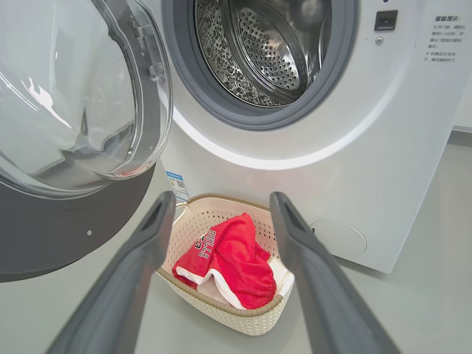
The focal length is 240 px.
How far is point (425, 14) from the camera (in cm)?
22.1
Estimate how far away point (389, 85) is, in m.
0.281
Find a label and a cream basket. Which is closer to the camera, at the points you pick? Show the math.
Label: at (447, 28), depth ≈ 21.7 cm
Cream basket: at (209, 209), depth ≈ 58.4 cm
Compare the depths: 21.7 < 58.4
Closer: label
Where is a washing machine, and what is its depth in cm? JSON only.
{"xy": [303, 89], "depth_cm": 38.0}
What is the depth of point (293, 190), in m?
0.457
